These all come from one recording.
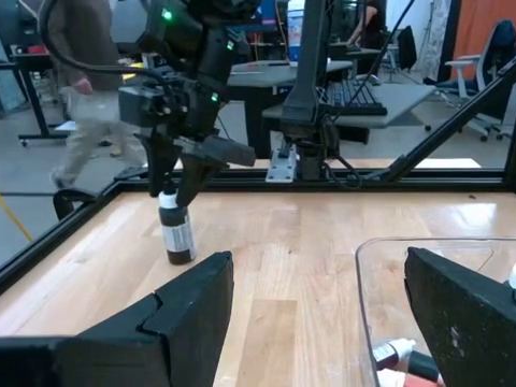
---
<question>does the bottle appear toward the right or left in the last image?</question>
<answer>Left.</answer>
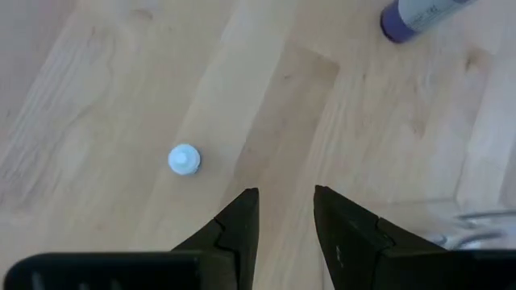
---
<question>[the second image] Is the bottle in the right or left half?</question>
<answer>Right.</answer>
